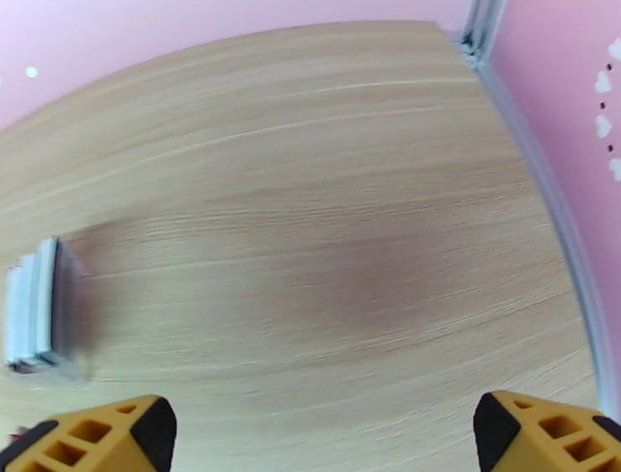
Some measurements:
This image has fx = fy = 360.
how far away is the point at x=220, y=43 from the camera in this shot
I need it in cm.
41.0
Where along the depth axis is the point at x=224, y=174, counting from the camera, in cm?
30.9
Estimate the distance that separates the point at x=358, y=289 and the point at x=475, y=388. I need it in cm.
11.5
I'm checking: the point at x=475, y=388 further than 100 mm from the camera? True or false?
True
